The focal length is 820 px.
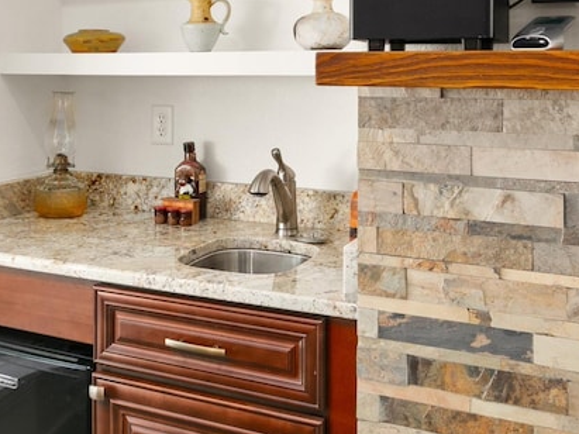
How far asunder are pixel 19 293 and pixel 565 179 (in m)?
1.29

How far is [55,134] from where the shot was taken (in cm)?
243

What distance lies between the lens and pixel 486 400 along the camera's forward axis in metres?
1.47

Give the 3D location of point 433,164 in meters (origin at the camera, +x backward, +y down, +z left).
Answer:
(-1.46, -0.09, -0.26)

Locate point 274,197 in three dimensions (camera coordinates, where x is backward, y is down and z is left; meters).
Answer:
(-2.15, -0.05, 0.04)

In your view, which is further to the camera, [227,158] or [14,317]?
[227,158]

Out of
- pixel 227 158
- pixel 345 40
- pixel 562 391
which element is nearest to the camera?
pixel 562 391

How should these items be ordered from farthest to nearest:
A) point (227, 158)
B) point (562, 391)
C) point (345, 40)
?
point (227, 158) → point (345, 40) → point (562, 391)

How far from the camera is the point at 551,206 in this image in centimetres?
139

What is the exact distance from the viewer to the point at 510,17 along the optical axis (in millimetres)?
1521

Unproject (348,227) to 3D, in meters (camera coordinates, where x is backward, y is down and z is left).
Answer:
(-2.20, 0.03, -0.16)

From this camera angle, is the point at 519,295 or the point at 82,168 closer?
the point at 519,295

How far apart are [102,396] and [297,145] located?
870 mm

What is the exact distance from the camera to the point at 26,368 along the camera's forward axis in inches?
76.7

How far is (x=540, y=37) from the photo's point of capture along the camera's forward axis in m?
1.33

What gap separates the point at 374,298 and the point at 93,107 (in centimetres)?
139

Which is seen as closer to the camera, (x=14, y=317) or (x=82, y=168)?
(x=14, y=317)

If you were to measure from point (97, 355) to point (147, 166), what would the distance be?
0.81m

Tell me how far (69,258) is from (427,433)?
907 mm

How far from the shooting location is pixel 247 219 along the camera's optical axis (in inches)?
93.2

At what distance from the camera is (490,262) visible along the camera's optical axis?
4.73 feet

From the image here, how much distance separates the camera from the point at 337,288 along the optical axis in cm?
168

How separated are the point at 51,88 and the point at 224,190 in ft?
2.23
